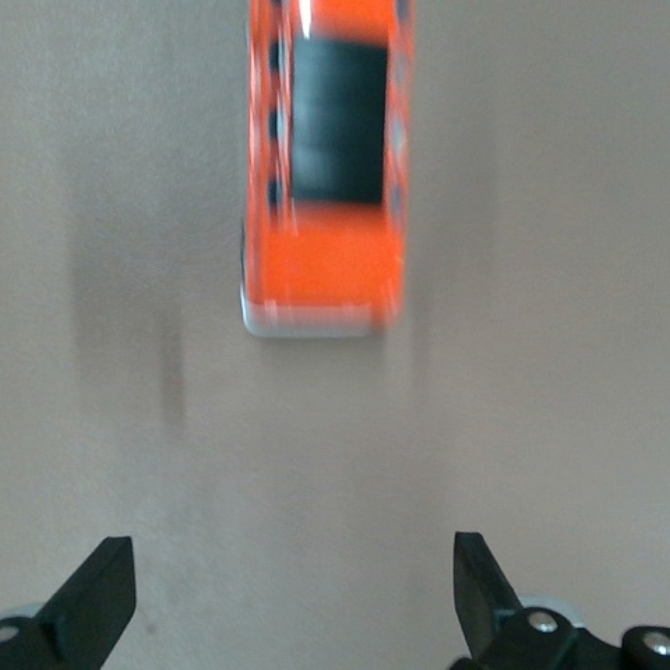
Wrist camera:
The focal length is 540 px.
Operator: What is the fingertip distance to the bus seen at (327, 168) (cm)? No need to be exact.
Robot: My estimate: 11 centimetres.
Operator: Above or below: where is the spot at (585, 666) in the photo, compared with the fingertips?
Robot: The spot at (585, 666) appears below the fingertips in the photo.
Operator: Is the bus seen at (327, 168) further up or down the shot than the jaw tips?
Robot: The bus seen at (327, 168) is further up in the shot.
